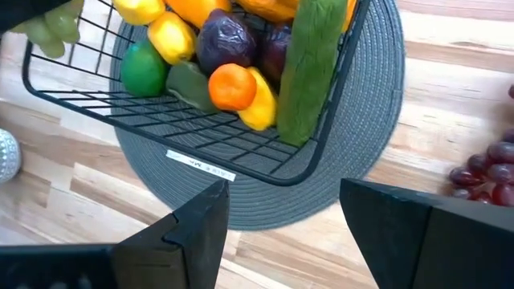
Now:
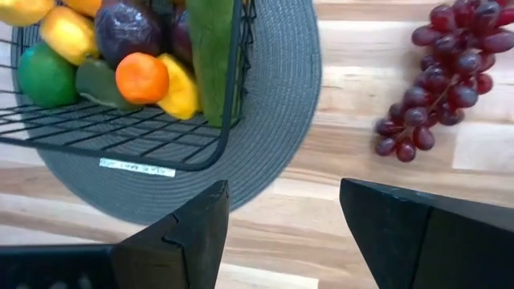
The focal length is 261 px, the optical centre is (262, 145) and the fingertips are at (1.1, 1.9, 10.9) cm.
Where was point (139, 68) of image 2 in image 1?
[233, 78]
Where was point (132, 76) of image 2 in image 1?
[225, 84]
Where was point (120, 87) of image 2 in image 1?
[212, 92]
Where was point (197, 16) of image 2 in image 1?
[302, 40]
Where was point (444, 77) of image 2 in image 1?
out of view
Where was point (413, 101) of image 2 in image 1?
[501, 157]
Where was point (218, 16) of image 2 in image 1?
[323, 43]
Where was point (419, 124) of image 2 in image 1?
[504, 181]
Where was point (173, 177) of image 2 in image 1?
[232, 182]
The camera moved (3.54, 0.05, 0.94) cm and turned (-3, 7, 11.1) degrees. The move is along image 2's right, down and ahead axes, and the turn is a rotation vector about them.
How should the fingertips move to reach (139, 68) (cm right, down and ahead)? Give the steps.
Same point in image 1: (233, 78)
Lens distortion: small
Corrected for the turn = (233, 78) rotated by (3, -7, -11.1) degrees = (185, 72)
Disparity in x = 185 - 139 = 46 px
Pixels from centre = 185 - 262 = -77 px
Depth = (focal length * move right - pixels from centre * move ahead) / disparity = (261 * 3.54 - (-77) * 0.94) / 46 = (923.94 - (-72.38)) / 46 = 996.32 / 46 = 21.7 cm
Right of the camera = (x - centre x) * depth / focal length = (139 - 262) * 21.7 / 261 = -10.2 cm
Down from the camera = (y - centre y) * depth / focal length = (68 - 145) * 21.7 / 261 = -6.4 cm
From the fingertips = (right, down, depth) - fingertips = (-10.2, -6.4, 21.7) - (1.1, 1.9, 10.9) = (-11.3, -8.3, 10.8) cm
Between the fingers? no
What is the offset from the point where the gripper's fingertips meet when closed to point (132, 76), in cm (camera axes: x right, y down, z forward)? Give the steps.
Same point in image 1: (225, 84)
Lens distortion: small
Corrected for the turn = (225, 84) rotated by (3, -7, -11.1) degrees = (178, 79)
Disparity in x = 178 - 132 = 46 px
Pixels from centre = 178 - 262 = -84 px
Depth = (focal length * move right - pixels from centre * move ahead) / disparity = (261 * 3.54 - (-84) * 0.94) / 46 = (923.94 - (-78.96)) / 46 = 1002.9 / 46 = 21.8 cm
Right of the camera = (x - centre x) * depth / focal length = (132 - 262) * 21.8 / 261 = -10.9 cm
Down from the camera = (y - centre y) * depth / focal length = (76 - 145) * 21.8 / 261 = -5.8 cm
From the fingertips = (right, down, depth) - fingertips = (-10.9, -5.8, 21.8) - (1.1, 1.9, 10.9) = (-12.0, -7.7, 10.9) cm
Between the fingers? no
